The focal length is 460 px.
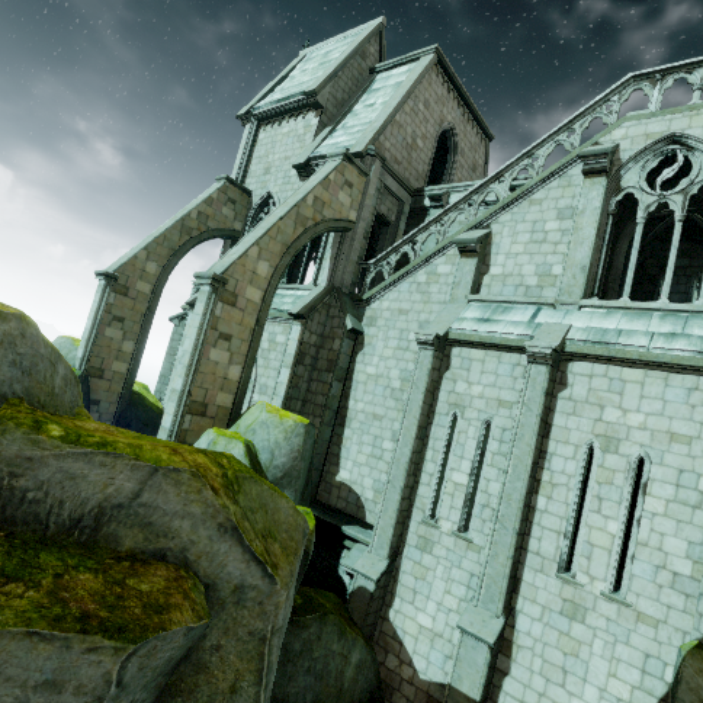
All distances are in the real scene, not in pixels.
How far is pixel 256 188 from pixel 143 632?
2038 centimetres

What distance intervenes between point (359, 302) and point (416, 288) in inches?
91.2

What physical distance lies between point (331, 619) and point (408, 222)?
1528 centimetres

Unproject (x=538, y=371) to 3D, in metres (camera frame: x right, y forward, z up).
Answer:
(4.43, 11.05, -0.48)

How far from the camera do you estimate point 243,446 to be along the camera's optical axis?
1198 cm

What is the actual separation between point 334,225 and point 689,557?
13271 millimetres

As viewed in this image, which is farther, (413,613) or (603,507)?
(413,613)

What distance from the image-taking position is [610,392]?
34.5 ft

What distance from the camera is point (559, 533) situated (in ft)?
34.2

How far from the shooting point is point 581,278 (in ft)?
39.7

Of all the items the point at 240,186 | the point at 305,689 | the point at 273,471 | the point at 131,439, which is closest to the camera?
the point at 131,439

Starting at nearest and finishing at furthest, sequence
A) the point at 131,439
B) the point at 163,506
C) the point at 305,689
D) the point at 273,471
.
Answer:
the point at 163,506 → the point at 131,439 → the point at 305,689 → the point at 273,471

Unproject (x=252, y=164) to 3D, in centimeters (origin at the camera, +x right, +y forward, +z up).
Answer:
(-479, 2252, 895)

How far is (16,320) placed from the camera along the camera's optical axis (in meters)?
6.51

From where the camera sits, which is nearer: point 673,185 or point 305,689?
point 305,689

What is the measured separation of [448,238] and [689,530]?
10033 millimetres

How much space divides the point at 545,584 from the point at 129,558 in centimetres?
892

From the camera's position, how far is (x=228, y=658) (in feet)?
18.9

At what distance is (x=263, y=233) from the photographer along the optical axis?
14.1 meters

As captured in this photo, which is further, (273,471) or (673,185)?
(673,185)

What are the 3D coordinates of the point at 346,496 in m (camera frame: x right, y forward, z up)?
(-0.17, 15.34, -4.82)

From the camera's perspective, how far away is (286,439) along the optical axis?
1280 cm

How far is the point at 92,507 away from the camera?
5.69 metres
